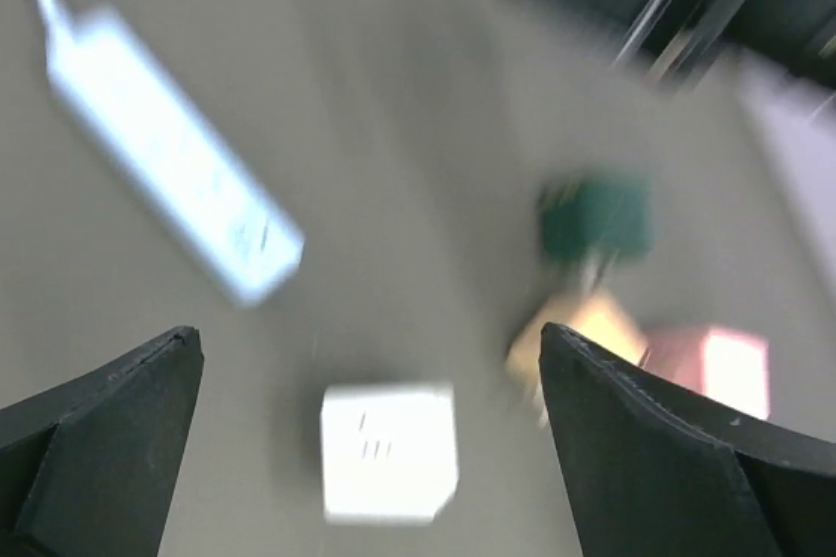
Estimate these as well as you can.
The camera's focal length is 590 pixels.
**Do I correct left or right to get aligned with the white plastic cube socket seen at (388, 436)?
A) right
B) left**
A

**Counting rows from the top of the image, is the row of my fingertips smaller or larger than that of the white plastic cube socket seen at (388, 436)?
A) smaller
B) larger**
A

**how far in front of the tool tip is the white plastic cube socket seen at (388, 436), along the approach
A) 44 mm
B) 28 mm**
A

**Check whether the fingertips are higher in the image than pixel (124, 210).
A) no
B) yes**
A

